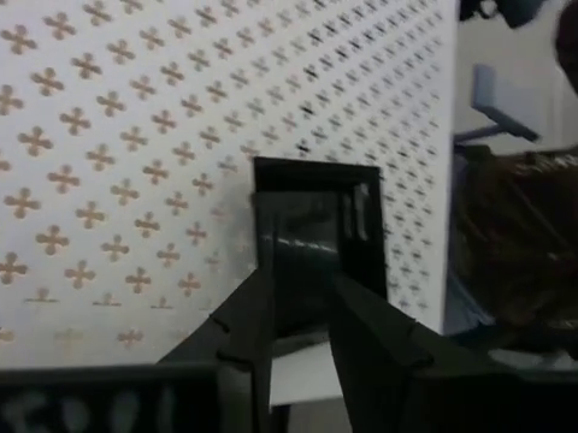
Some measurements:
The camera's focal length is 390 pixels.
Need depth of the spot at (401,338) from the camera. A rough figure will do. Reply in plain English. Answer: The spot at (401,338) sits 7 cm from the camera.
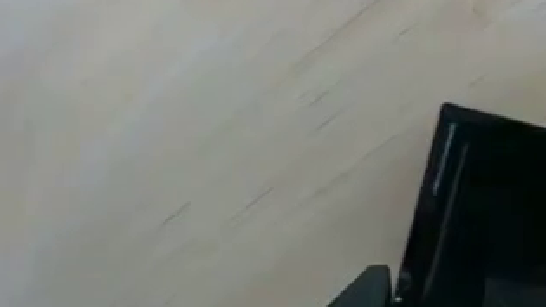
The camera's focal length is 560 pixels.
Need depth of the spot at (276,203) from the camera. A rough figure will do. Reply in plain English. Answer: The spot at (276,203) sits 13 cm from the camera.
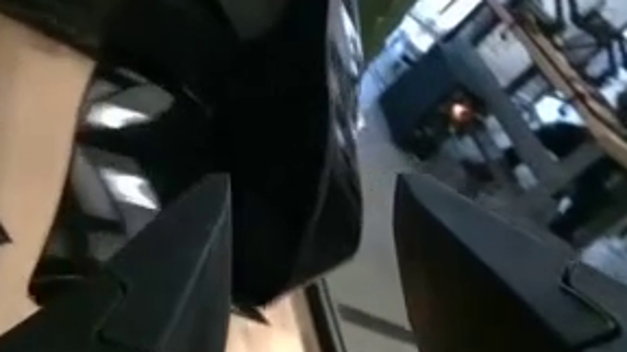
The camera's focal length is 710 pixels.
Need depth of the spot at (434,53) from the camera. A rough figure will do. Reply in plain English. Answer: The spot at (434,53) sits 403 cm from the camera.
